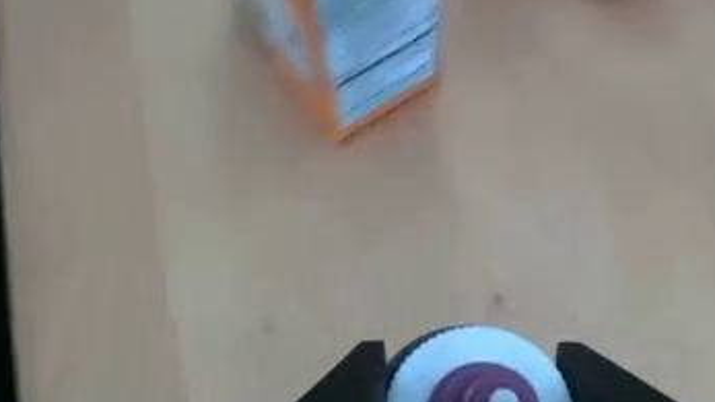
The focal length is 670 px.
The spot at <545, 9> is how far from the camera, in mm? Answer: Close to 239 mm.
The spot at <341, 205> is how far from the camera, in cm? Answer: The spot at <341, 205> sits about 21.6 cm away.
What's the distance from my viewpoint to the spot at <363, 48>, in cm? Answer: 18.7 cm or so.
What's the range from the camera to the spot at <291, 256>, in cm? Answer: Maybe 21.1 cm.
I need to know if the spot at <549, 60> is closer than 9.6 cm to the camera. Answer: nope
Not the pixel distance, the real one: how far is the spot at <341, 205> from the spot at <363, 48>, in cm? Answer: About 5.2 cm.
